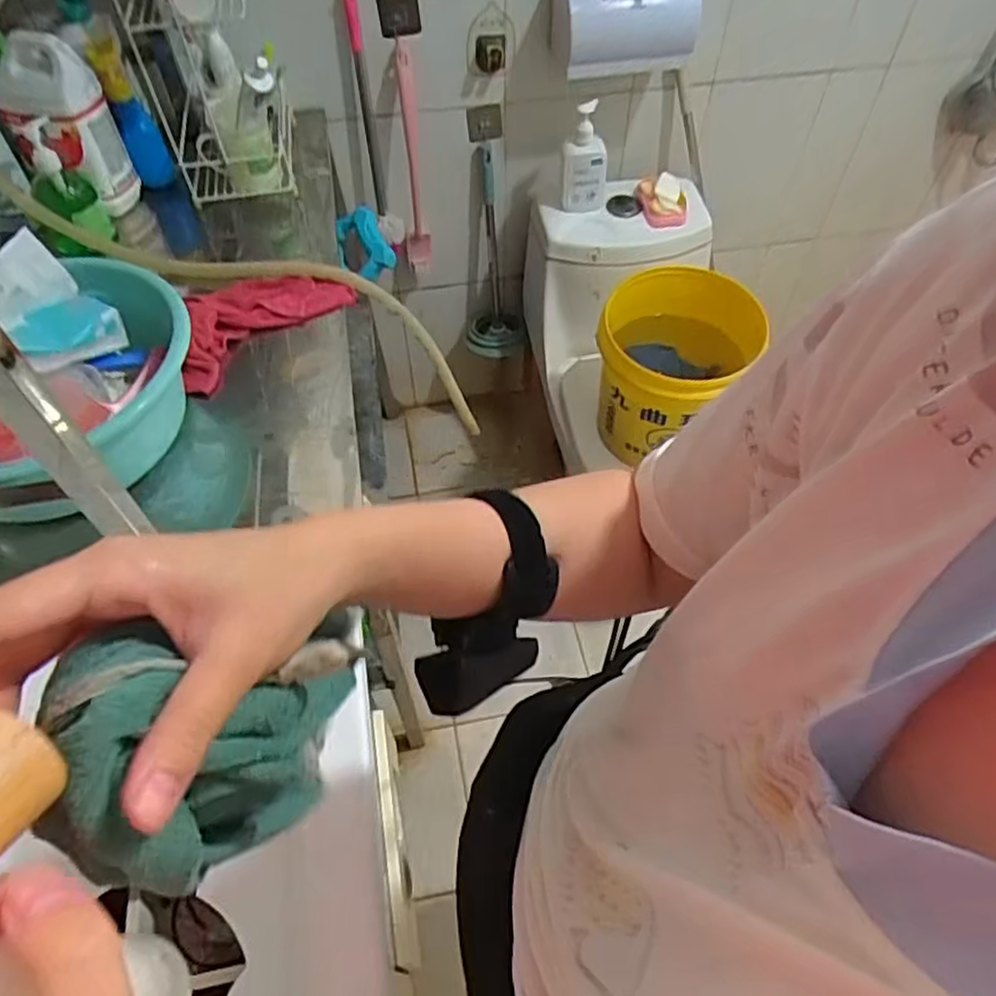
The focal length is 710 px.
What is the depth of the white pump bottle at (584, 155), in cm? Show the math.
Endpoints: (587, 101), (584, 212)
Physical span ≈ 20.9 cm
Span in pixels = √((587 − 584)² + (212 − 101)²) = 111 px
Depth = focal length × physical span ÷ span in pixels = 710 × 20.9 ÷ 111 = 133.7 cm
